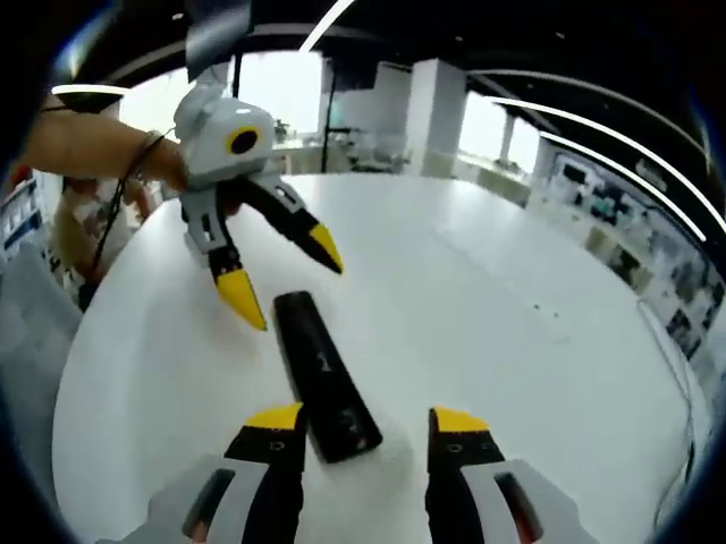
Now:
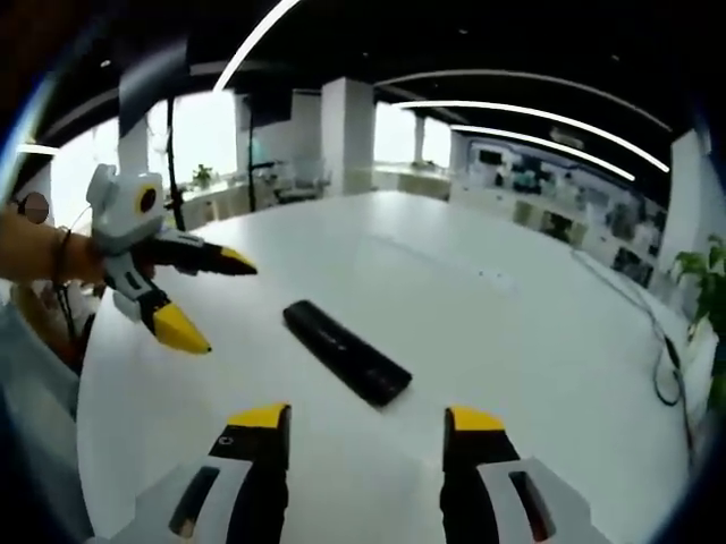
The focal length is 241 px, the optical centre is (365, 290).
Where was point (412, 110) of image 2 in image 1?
[503, 107]
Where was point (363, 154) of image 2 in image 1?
[448, 140]
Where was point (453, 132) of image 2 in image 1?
[541, 138]
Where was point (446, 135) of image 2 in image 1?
[534, 140]
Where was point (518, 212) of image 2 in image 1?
[591, 238]
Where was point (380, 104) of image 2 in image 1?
[472, 94]
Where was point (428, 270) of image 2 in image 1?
[478, 287]
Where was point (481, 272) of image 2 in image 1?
[539, 306]
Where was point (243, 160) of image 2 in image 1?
[322, 122]
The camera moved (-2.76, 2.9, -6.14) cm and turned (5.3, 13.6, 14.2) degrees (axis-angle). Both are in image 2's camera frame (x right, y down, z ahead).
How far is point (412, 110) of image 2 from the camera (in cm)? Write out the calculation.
Match in image 1: (503, 107)
Lens distortion: too large to triangulate
Depth by eye ≈ 381.6 cm
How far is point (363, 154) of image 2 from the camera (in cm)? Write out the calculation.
Match in image 1: (448, 140)
Lens distortion: too large to triangulate
Depth by eye ≈ 348.7 cm
